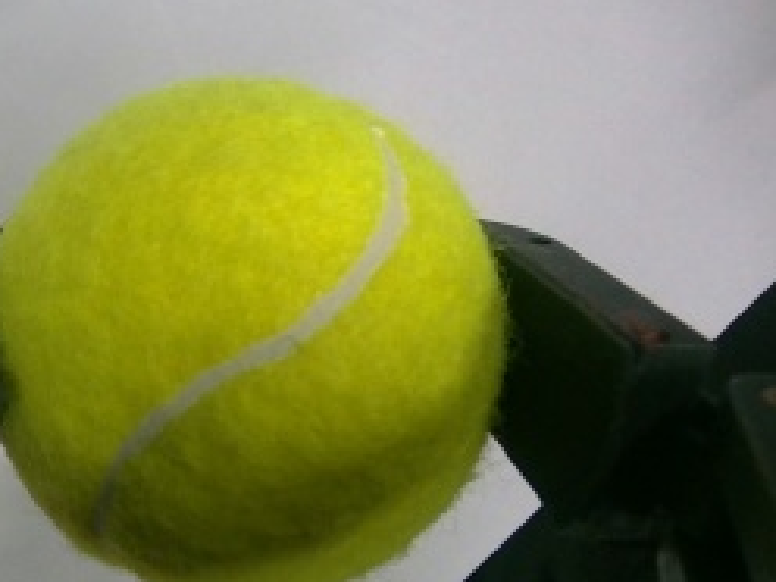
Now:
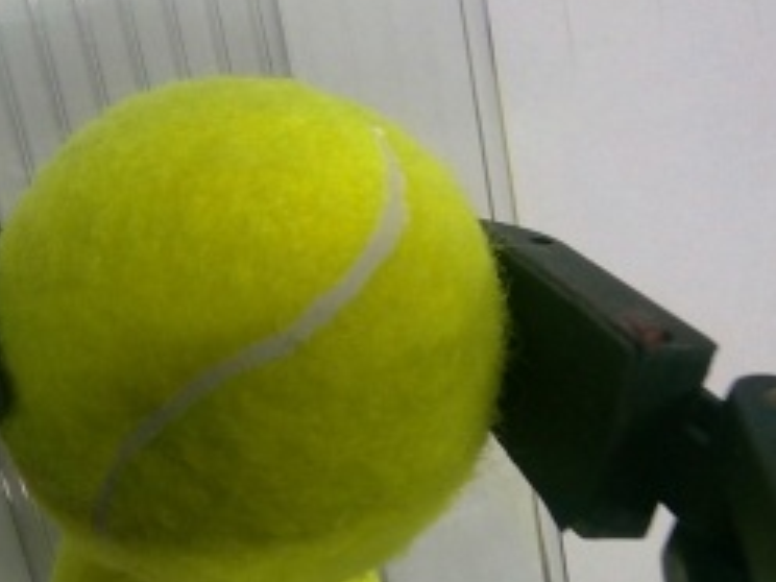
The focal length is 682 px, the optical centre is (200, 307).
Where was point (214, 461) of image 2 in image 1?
moved
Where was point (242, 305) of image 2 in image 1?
moved
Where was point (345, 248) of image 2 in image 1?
moved
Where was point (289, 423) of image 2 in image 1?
moved
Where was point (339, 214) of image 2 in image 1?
moved
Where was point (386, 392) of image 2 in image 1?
moved
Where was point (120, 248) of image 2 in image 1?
moved
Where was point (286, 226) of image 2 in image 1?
moved
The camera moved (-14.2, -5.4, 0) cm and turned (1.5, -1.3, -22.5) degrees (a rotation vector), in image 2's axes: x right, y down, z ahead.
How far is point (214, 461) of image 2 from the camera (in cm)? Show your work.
Match in image 1: it moved, so can't triangulate
Depth ≈ 6.5 cm
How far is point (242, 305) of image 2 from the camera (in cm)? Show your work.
Match in image 1: it moved, so can't triangulate
Depth ≈ 6.2 cm
